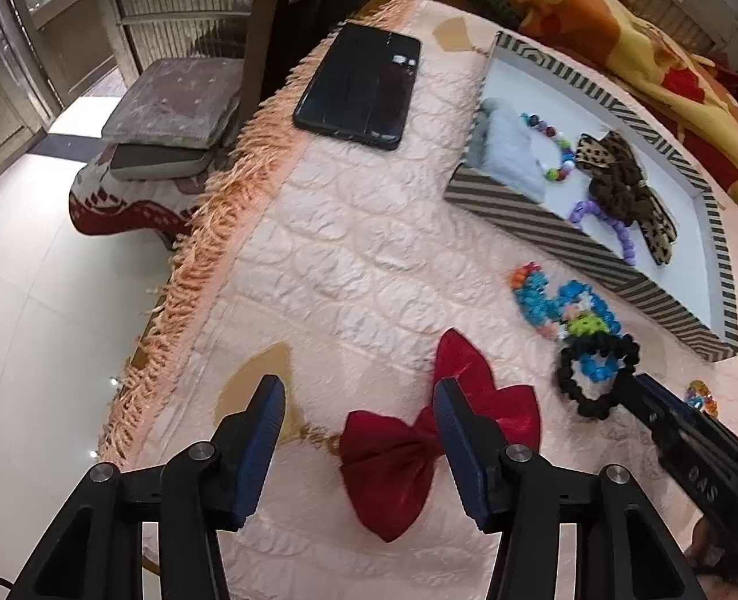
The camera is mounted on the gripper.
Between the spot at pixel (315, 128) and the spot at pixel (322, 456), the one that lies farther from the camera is the spot at pixel (315, 128).
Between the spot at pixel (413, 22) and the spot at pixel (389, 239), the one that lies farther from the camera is the spot at pixel (413, 22).
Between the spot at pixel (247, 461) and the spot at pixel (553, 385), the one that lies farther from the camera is the spot at pixel (553, 385).
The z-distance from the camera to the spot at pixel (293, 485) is 153 mm.
